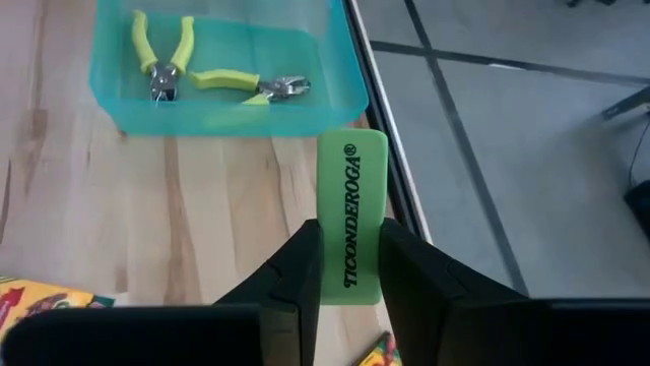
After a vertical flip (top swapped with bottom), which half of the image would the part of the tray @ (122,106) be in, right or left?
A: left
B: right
A
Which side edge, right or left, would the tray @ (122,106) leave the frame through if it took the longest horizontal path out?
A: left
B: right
B
